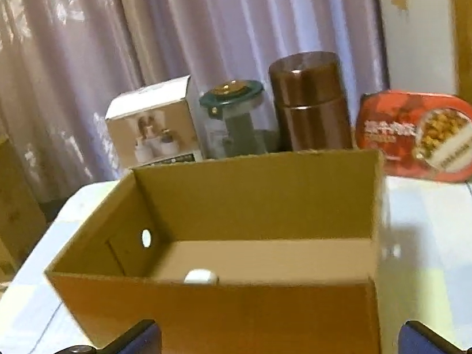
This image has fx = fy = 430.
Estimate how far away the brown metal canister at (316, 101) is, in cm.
64.2
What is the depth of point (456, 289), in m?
0.446
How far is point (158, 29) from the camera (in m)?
1.381
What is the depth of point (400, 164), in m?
0.638
